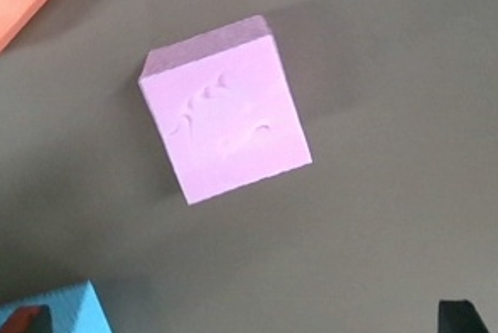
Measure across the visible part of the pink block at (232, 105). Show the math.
Actual size ≈ 5.9 cm
Edge pixels: (160, 131), (287, 87)
Size in pixels = √((287 - 160)² + (131 - 87)²) = 134 px
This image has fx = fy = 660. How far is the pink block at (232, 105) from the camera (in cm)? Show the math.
Depth = focal length · actual size / size in pixels = 660 · 5.9 / 134 = 29.1 cm
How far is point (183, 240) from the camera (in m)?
0.363
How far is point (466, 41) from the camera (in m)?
0.354
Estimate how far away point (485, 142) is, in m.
0.371
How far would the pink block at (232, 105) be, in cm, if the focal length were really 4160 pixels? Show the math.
Depth = focal length · actual size / size in pixels = 4160 · 5.9 / 134 = 183.2 cm
